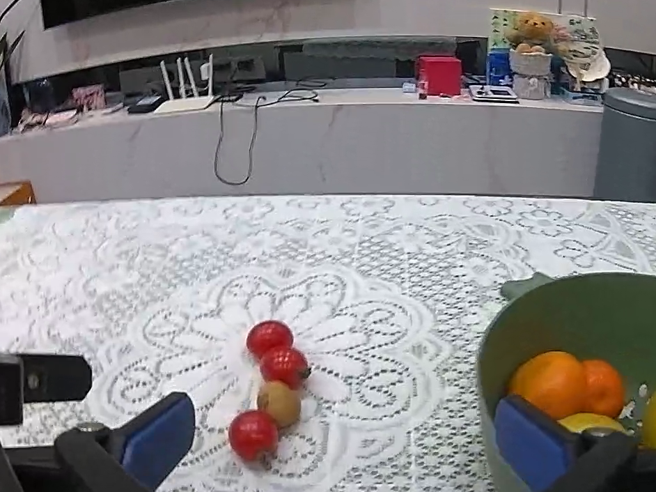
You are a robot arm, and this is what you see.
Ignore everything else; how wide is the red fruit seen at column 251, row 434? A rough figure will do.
Roughly 3 centimetres.
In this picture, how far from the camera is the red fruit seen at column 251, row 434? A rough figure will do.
Looks like 28 centimetres.
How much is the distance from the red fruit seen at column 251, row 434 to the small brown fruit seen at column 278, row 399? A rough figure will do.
3 centimetres or so.
